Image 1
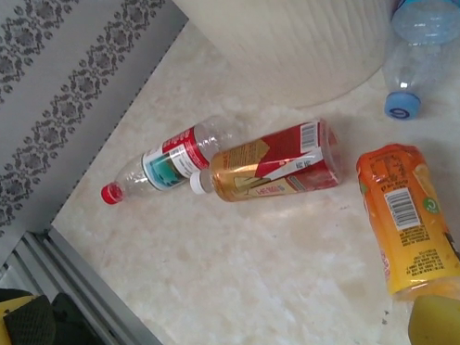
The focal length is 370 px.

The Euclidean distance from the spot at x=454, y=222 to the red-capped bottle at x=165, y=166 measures 33.7 cm.
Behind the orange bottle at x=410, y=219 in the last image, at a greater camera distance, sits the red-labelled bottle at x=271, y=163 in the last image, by 9.5 cm.
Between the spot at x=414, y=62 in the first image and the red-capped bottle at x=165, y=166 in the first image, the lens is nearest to the spot at x=414, y=62 in the first image.
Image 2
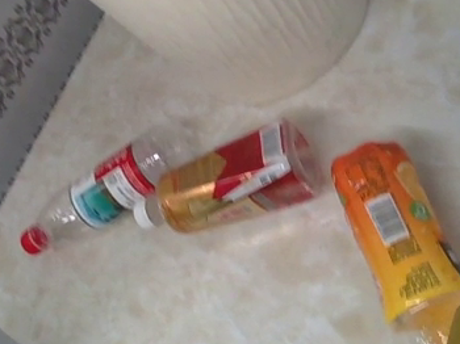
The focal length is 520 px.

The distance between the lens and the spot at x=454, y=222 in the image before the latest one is 32.3 cm.
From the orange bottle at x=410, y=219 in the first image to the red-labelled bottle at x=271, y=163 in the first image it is 14.6 cm.
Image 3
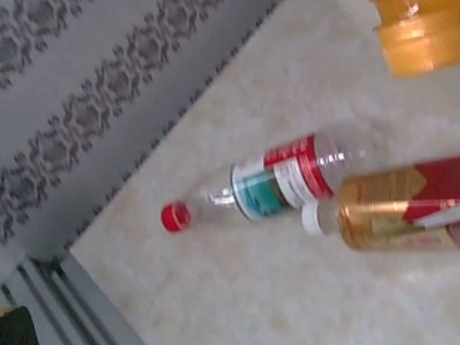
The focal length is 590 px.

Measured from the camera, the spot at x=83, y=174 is 82.0 cm away.
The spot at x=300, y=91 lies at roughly 67.9 cm from the camera.
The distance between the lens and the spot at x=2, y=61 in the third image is 71.3 cm.
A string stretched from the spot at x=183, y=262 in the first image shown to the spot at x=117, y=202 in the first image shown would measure 16.6 cm.
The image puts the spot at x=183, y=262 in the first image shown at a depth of 46.9 cm.
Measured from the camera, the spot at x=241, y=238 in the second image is 49.5 cm away.
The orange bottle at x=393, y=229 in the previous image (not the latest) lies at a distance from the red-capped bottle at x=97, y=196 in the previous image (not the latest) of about 30.9 cm.
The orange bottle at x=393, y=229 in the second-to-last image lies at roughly 35.9 cm from the camera.
